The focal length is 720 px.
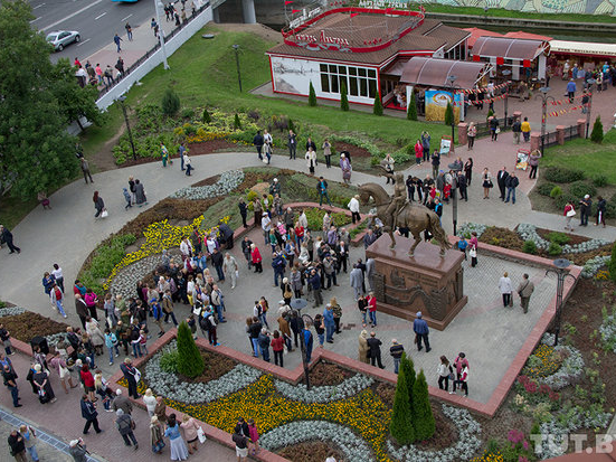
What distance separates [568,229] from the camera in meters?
27.1

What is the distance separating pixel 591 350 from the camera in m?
20.7

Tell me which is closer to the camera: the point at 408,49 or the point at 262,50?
the point at 408,49

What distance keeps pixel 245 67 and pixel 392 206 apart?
3062 centimetres

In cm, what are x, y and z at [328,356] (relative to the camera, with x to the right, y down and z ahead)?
(60, 372, 2154)

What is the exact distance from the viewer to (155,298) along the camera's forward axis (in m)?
23.8

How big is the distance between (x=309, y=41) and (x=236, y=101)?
6.25 metres

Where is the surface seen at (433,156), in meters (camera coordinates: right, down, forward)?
(5.34, -3.20, 31.01)

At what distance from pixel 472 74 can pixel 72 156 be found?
21030 millimetres

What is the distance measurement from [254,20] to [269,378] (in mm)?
48009

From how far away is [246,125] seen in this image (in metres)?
39.1

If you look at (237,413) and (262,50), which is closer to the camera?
(237,413)

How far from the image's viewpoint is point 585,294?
2326cm

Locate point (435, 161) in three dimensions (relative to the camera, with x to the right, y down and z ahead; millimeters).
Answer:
(5416, -2947, 30889)

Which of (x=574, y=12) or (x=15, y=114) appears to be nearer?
(x=15, y=114)

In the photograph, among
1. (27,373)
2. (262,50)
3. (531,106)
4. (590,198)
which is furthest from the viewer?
(262,50)

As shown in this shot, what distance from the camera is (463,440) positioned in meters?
18.1

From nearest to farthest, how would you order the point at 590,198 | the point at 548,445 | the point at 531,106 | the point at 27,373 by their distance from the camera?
the point at 548,445, the point at 27,373, the point at 590,198, the point at 531,106

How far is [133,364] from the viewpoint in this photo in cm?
2221

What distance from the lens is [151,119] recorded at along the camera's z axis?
4077cm

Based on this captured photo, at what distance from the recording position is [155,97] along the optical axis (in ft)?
143

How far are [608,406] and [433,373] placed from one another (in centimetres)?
466

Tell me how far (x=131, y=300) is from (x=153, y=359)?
2.53 metres
